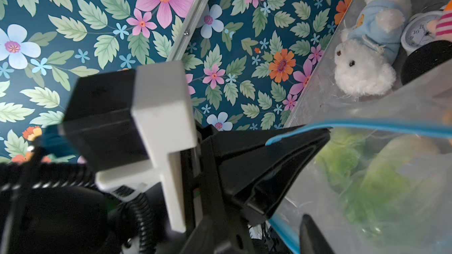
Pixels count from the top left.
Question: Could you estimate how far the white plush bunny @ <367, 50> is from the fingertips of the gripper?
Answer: About 43.9 cm.

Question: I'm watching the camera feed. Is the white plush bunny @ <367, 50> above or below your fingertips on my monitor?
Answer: Above.

